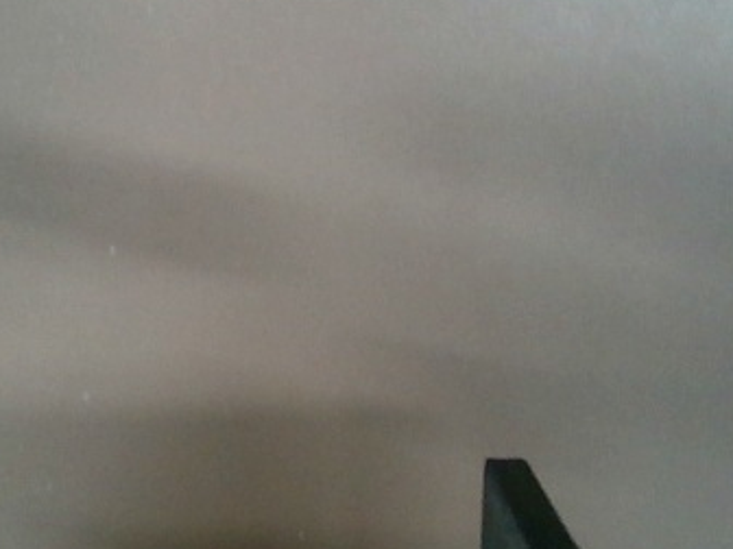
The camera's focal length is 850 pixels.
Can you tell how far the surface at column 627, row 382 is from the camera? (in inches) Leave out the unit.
12.1
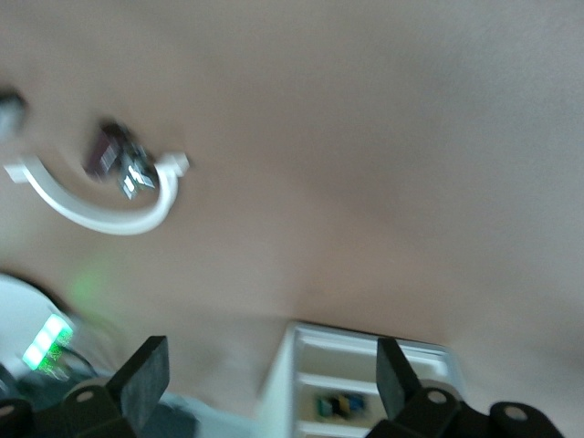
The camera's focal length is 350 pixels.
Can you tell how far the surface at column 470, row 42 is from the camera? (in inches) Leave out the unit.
11.4
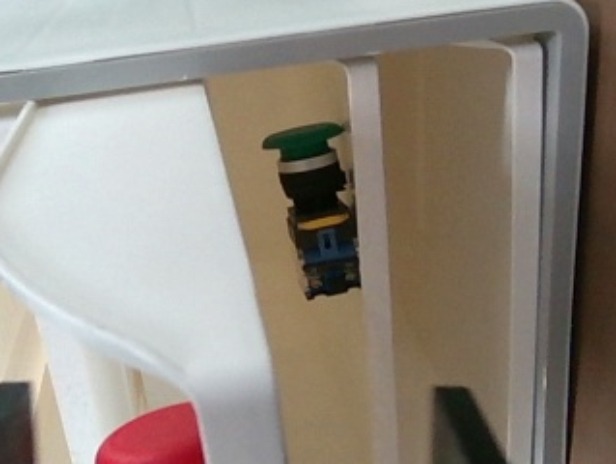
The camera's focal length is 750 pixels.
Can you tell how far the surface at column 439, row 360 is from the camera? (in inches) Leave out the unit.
18.9
